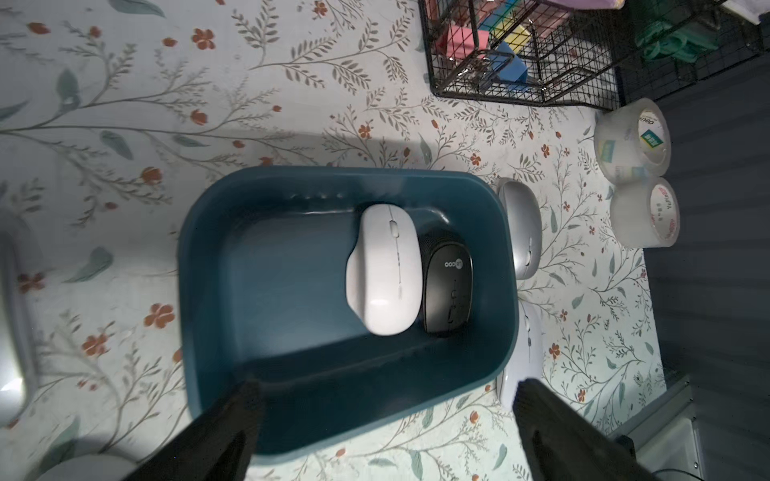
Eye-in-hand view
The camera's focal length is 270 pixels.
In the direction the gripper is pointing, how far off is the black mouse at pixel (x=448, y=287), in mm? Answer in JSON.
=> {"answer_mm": 141}
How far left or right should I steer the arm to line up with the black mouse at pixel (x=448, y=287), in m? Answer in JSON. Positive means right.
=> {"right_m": 0.059}
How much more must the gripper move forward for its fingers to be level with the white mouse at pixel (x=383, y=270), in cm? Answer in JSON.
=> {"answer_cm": 12.5}
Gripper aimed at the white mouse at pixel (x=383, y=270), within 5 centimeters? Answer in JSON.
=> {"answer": true}
